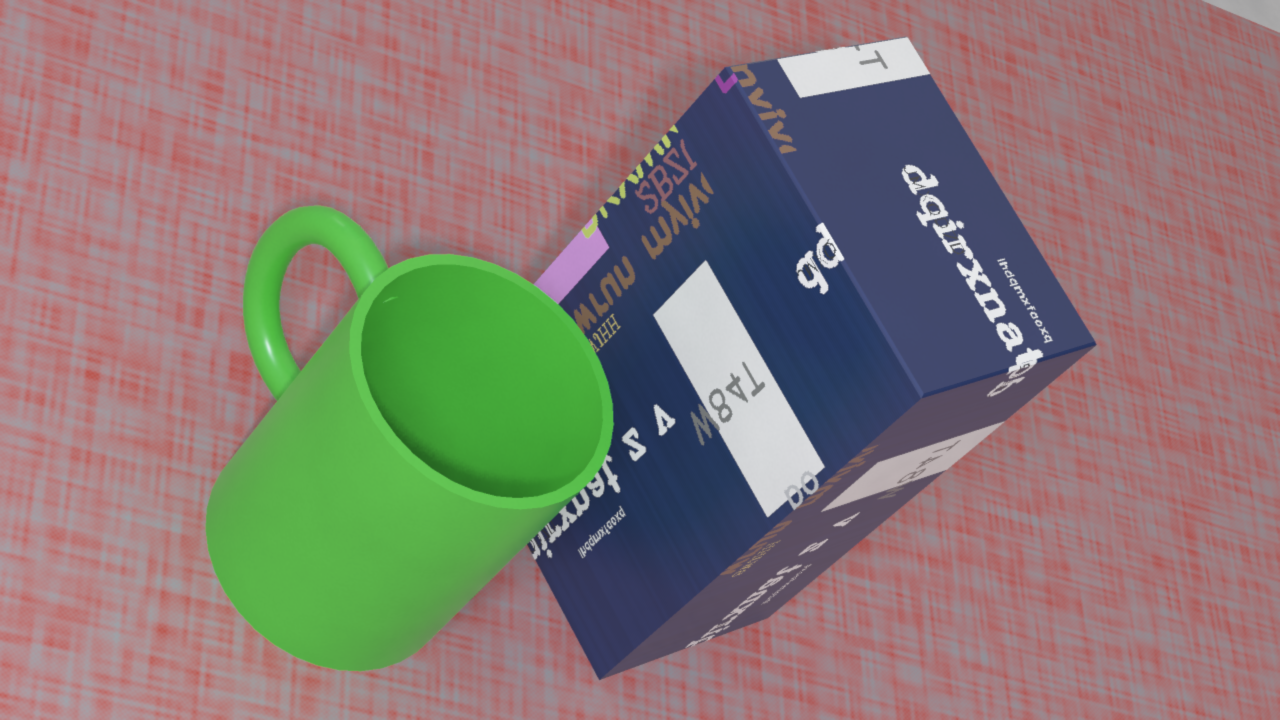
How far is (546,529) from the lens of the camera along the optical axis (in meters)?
0.728

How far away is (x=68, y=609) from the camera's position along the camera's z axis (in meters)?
0.652

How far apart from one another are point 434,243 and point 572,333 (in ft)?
0.424

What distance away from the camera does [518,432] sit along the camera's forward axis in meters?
0.686

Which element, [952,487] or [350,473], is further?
[952,487]

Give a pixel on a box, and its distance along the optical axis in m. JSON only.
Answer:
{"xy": [788, 343], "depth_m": 0.643}

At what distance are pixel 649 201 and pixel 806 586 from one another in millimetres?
164

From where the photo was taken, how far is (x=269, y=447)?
2.151ft

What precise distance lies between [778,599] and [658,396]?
9.6 cm

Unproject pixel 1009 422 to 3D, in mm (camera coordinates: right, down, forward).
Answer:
(123, 21, 869)

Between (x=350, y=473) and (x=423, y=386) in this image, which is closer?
(x=350, y=473)

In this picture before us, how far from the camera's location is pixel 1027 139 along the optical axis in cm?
95.6

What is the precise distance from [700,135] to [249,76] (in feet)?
0.602

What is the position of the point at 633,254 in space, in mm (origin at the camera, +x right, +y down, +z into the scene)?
(-2, -27, 679)

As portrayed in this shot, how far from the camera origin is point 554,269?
0.704m

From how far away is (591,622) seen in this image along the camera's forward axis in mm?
721

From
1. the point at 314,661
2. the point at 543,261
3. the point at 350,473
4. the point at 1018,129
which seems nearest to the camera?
the point at 350,473

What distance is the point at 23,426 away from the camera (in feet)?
2.209
